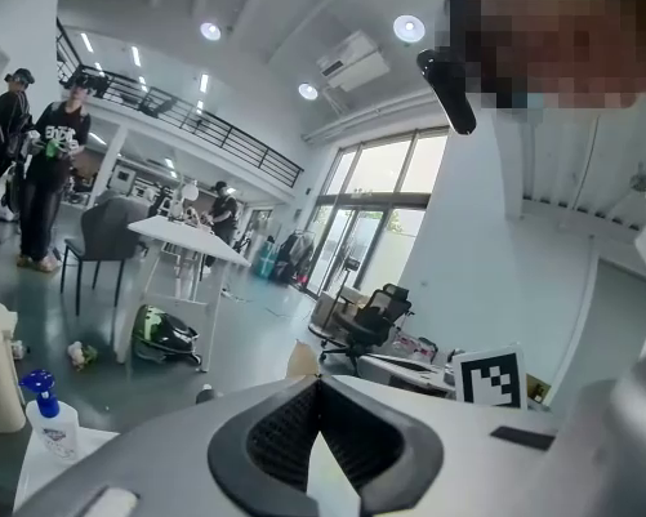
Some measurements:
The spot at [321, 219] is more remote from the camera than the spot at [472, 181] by 2.7 m.
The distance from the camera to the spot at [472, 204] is 2.3 m.
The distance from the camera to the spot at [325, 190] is 5.5 m.
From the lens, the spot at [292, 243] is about 4.8 m away.
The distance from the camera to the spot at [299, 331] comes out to 2.3 m.
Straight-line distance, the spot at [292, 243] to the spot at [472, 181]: 3.9 m.
